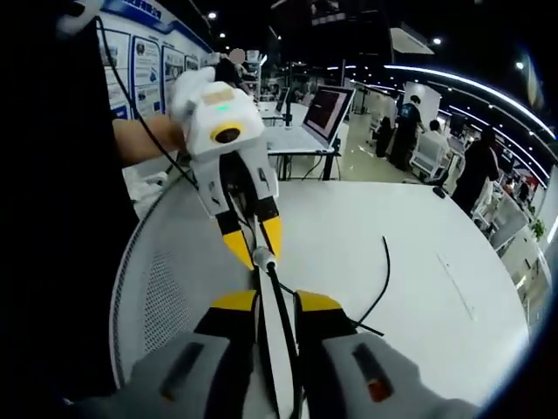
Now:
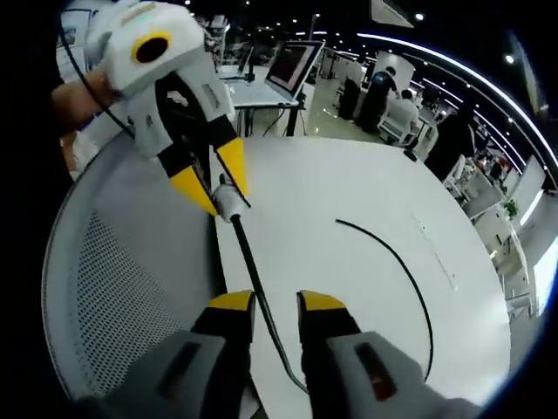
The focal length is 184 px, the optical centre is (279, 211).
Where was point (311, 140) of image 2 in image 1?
[346, 185]
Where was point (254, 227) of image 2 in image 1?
[292, 266]
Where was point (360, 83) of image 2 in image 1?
[393, 119]
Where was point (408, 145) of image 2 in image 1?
[439, 179]
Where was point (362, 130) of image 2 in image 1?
[395, 167]
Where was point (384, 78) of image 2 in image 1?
[409, 109]
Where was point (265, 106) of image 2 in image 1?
[304, 153]
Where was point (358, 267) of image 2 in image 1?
[382, 304]
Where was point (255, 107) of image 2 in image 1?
[294, 153]
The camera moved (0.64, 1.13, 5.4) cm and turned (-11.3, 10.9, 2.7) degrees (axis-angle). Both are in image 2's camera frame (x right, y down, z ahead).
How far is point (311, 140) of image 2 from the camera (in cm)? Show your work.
In image 1: (346, 185)
Lens distortion: small
With the camera's turn undone = (346, 185) rotated by (11.3, -10.9, -2.7) degrees = (309, 146)
Parallax in y = 146 - 140 = 6 px, too small to triangulate
Depth by eye ≈ 68.7 cm
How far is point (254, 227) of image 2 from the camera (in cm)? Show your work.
In image 1: (292, 266)
Lens distortion: small
With the camera's turn undone = (292, 266) rotated by (11.3, -10.9, -2.7) degrees = (259, 228)
Parallax in x = 259 - 254 = 5 px, too small to triangulate
Depth by eye ≈ 37.1 cm
